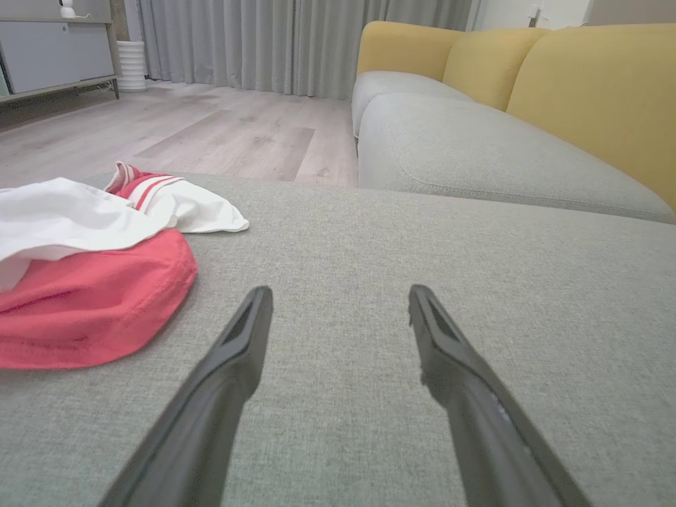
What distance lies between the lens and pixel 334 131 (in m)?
2.288

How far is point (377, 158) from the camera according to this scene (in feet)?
2.923

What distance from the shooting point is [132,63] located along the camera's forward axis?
267.6cm

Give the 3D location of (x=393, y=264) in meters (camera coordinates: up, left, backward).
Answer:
(-0.009, -0.043, -0.265)

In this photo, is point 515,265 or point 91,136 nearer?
point 515,265

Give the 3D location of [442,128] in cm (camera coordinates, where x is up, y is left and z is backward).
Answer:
(30.0, -25.2, -83.9)

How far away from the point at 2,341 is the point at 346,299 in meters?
0.184

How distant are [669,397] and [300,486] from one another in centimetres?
20.7

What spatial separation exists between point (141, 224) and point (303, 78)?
3604 millimetres

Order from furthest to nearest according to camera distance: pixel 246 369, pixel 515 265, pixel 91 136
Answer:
1. pixel 91 136
2. pixel 515 265
3. pixel 246 369

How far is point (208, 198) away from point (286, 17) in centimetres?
358.7

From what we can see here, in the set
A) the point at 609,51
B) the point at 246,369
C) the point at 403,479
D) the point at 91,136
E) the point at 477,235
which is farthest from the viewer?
the point at 91,136

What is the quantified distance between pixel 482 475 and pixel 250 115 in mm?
2665

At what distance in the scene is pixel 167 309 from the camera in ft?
0.633

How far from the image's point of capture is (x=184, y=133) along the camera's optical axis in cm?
190.3

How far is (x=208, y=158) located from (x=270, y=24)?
7.596ft

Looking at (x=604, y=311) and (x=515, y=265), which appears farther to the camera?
(x=515, y=265)

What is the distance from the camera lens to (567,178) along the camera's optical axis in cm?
63.9

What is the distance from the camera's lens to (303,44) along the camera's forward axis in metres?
3.284

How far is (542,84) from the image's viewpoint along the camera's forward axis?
1248mm

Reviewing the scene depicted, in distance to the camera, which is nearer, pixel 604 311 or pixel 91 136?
pixel 604 311

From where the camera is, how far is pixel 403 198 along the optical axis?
40.1cm

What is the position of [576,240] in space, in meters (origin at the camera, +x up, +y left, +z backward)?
(0.013, -0.234, -0.333)
